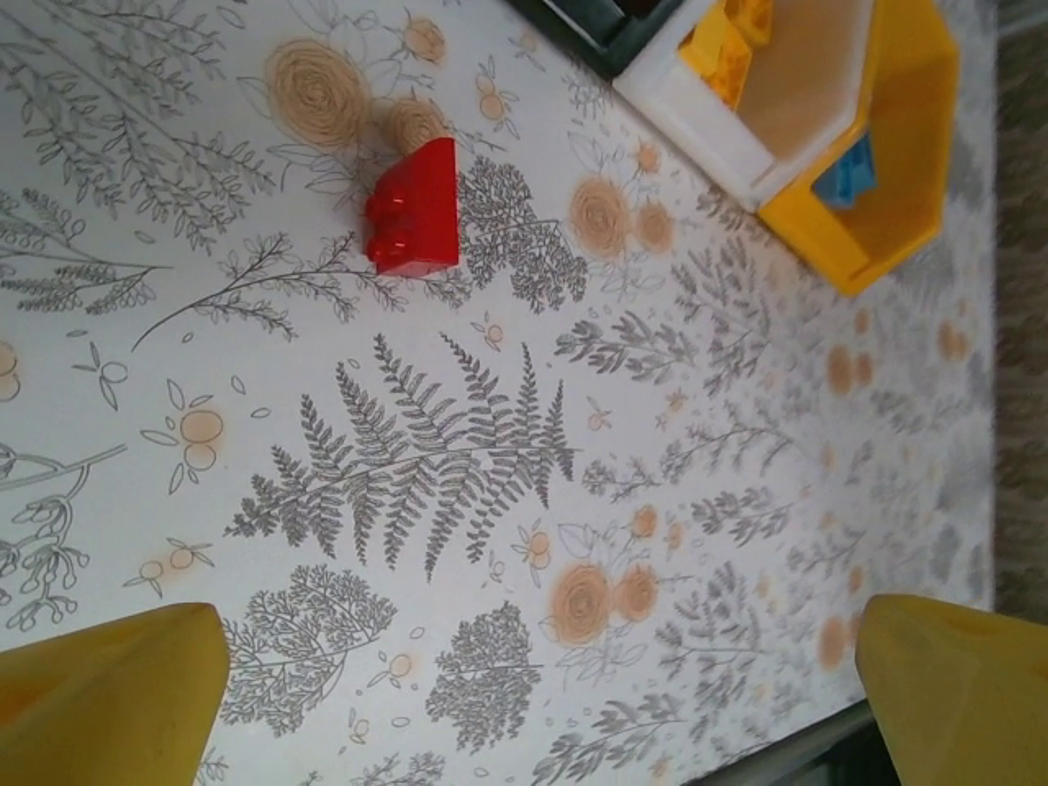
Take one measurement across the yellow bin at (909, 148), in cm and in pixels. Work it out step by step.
Real span ≈ 18.5 cm
Edge pixels: (819, 273), (952, 36)
Apparent span = √((952 - 819)² + (273 - 36)²) = 272 px
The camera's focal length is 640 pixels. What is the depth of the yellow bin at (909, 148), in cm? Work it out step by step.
Depth = focal length · real span / apparent span = 640 · 18.5 / 272 = 43.5 cm
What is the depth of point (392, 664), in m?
0.253
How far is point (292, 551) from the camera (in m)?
0.230
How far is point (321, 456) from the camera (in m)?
0.237
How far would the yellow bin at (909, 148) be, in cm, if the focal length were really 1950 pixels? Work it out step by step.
Depth = focal length · real span / apparent span = 1950 · 18.5 / 272 = 132.6 cm
